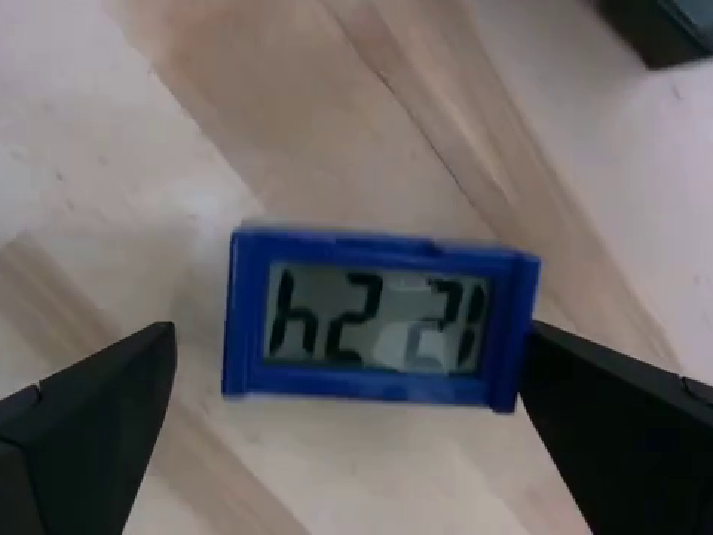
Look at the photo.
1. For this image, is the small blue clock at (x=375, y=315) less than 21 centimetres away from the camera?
yes
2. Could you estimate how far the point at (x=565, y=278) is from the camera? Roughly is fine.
~12 centimetres
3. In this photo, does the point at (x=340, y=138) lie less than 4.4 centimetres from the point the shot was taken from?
no
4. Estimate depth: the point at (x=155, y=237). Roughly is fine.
~10 centimetres
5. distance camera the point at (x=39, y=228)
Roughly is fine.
~10 centimetres
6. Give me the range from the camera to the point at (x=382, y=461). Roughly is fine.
~12 centimetres
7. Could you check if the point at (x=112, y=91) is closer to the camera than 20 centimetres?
yes
